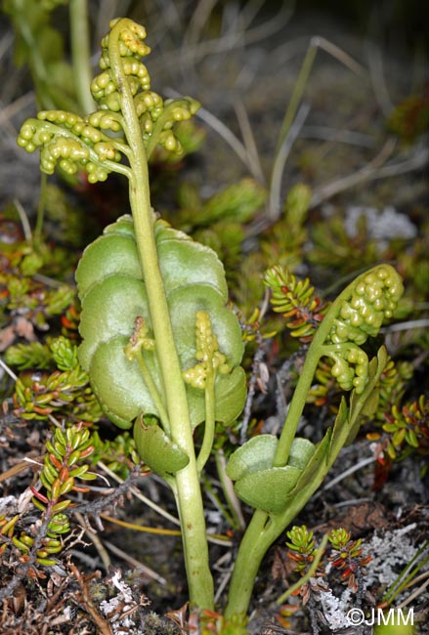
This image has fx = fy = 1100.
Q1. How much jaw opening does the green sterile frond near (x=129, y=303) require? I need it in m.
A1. 0.027m

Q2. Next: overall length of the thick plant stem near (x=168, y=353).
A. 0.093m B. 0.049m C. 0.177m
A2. A

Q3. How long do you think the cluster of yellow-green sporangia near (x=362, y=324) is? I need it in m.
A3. 0.020m

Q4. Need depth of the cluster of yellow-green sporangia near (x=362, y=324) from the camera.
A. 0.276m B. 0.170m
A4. B

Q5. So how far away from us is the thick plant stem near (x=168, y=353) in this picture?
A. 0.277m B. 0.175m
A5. B

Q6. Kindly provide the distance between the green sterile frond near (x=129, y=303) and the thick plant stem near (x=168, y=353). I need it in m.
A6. 0.012m

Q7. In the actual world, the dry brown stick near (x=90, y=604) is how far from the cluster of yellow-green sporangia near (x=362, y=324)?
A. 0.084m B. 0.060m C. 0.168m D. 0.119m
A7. B

